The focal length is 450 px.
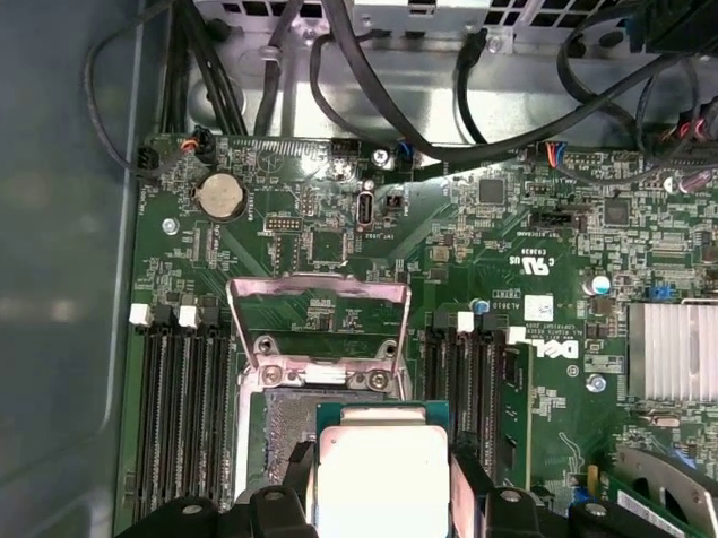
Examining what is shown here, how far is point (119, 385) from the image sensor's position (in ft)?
0.645

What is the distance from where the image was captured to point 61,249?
157 mm

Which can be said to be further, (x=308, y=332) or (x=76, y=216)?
(x=308, y=332)

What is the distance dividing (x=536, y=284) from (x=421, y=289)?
2.08 inches

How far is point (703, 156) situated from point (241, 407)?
0.238m

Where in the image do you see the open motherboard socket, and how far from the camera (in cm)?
(280, 431), 19.6 cm

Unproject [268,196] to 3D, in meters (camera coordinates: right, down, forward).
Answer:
(-0.042, -0.034, 0.207)

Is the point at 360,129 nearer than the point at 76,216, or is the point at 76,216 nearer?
the point at 76,216

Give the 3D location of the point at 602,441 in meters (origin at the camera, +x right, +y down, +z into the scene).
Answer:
(0.109, 0.077, 0.198)

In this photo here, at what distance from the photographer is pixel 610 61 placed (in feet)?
0.747

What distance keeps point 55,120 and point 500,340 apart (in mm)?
189

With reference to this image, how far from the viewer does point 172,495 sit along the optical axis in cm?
19.4

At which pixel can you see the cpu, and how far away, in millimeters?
(381, 477), 141 millimeters

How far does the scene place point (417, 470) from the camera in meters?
0.142

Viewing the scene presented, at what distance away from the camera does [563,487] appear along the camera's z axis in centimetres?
19.7

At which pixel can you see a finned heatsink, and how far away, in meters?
(675, 348), 0.190 meters

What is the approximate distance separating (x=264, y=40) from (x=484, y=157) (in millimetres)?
127

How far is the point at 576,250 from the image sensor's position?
0.205 m

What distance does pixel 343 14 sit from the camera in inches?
5.53

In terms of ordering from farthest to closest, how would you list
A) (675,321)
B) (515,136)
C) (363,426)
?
(515,136), (675,321), (363,426)
